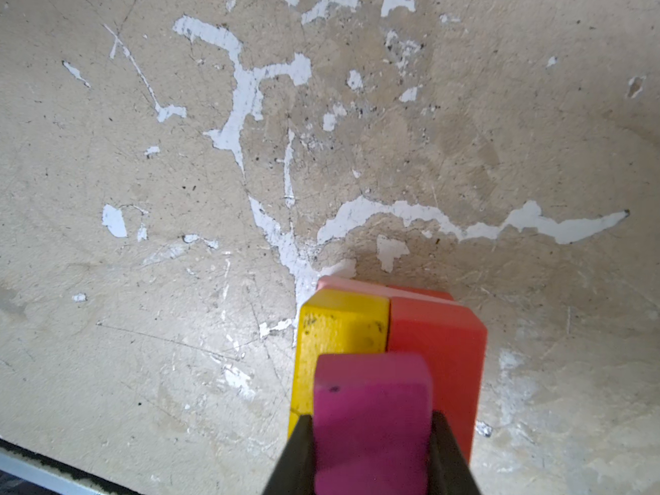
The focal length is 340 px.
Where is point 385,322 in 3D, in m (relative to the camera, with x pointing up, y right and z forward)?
(-0.022, 0.018, 0.105)

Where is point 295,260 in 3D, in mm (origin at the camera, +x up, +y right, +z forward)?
(-6, -16, 170)

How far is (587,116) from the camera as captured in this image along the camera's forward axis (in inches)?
5.59

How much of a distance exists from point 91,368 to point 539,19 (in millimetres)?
273

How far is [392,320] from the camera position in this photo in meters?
0.104

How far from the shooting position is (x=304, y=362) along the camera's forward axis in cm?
11.0

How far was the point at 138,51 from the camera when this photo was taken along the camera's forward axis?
17.9 cm

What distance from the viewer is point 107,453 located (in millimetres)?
194

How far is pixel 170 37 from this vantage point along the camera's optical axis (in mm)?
175

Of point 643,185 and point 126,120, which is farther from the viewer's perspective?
point 126,120

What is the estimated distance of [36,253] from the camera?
0.195 metres

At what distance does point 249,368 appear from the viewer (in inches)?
6.98

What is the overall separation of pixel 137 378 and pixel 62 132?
0.408 ft

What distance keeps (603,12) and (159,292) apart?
9.61 inches

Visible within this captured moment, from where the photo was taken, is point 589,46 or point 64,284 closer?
point 589,46

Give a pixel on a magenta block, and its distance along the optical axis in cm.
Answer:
(372,413), 7.9 cm

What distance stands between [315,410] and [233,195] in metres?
0.119
